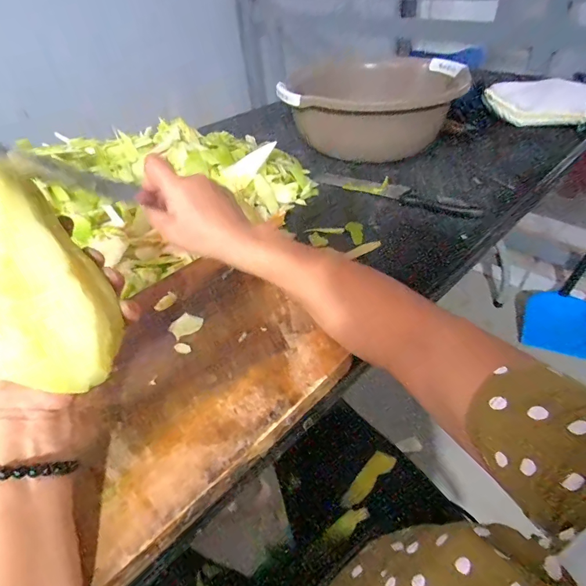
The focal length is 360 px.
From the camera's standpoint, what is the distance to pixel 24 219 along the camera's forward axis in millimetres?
242

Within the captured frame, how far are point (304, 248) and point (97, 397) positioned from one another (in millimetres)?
233

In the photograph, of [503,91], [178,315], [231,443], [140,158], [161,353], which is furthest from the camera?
[503,91]

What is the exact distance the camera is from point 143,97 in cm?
139.2

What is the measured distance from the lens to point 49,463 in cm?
23.2

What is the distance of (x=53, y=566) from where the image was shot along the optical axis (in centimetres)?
20.9

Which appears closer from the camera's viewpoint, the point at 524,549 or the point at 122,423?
the point at 524,549

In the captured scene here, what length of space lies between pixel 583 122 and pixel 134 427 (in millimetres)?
942

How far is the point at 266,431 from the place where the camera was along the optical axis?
29.8 cm

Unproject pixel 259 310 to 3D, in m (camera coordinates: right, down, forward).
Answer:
(-0.037, 0.019, 0.397)

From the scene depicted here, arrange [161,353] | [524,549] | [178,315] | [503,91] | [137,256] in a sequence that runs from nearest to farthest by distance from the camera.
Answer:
[524,549] → [161,353] → [178,315] → [137,256] → [503,91]

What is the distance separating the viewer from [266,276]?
34.1 cm

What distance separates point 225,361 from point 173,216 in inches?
5.62

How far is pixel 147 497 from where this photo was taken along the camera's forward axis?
264 mm

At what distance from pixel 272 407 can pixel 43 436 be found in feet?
0.538

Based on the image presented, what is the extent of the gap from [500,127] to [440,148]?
0.399 metres

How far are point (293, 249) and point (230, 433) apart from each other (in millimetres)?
171

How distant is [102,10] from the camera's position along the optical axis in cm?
126.4

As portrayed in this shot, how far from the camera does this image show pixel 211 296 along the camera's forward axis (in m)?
0.412

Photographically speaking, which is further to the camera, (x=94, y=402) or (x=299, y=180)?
(x=299, y=180)

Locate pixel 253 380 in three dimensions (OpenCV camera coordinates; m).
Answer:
(-0.036, 0.080, 0.333)

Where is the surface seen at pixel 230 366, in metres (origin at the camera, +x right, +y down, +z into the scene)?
(-0.060, 0.070, 0.343)

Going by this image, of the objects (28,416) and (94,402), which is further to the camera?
(94,402)
